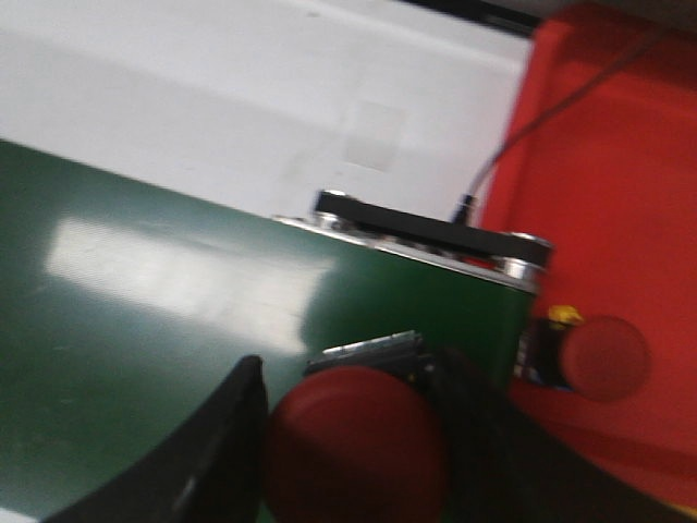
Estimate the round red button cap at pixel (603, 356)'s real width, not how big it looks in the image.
3.8 centimetres.

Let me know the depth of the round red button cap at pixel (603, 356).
23.2 centimetres.

